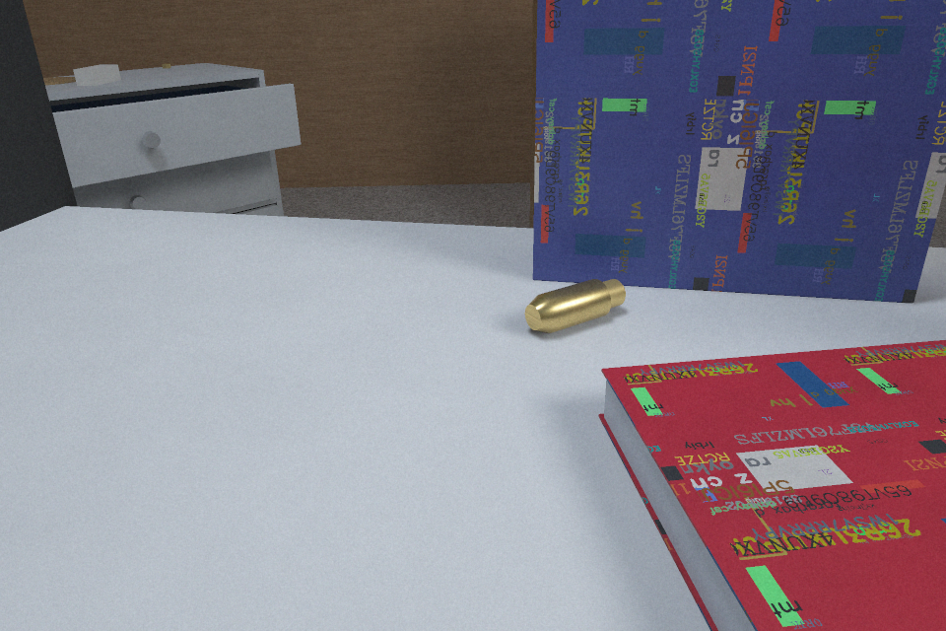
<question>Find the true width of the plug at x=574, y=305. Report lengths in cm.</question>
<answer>about 1.8 cm</answer>
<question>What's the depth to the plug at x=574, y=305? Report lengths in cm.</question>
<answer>about 33.0 cm</answer>
